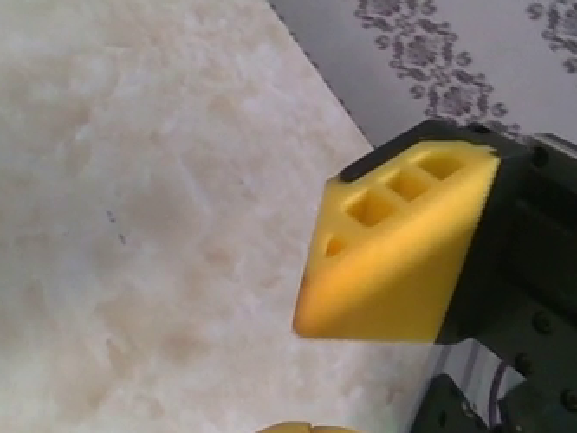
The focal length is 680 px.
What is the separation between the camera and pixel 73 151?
37.6 centimetres

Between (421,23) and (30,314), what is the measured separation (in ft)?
1.555

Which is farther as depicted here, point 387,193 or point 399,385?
point 399,385

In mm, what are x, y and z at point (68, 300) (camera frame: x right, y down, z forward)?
(-105, 40, 330)

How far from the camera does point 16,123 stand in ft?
1.169

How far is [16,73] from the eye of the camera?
37.2cm

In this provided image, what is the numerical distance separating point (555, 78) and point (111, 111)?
41.3cm

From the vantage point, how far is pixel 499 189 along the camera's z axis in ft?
0.572

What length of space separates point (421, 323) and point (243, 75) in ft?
1.281

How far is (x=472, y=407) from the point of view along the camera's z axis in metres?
0.514

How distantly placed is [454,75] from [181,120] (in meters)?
0.313

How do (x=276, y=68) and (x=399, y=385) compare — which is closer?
(x=399, y=385)

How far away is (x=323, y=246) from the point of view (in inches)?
5.94

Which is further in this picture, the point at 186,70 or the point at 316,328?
the point at 186,70

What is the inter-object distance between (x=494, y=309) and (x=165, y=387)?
20.2 centimetres

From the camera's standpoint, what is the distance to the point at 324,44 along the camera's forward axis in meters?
0.686

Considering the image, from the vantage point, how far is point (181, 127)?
0.454 metres

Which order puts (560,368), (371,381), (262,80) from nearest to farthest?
(560,368)
(371,381)
(262,80)

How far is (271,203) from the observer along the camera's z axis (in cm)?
48.5

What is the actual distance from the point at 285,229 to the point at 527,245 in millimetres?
303

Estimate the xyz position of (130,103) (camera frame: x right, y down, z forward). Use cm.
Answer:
(-9.8, -7.1, 42.9)

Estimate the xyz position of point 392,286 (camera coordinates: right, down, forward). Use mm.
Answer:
(25, 17, 162)

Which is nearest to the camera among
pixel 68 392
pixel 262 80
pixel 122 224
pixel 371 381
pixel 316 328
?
pixel 316 328
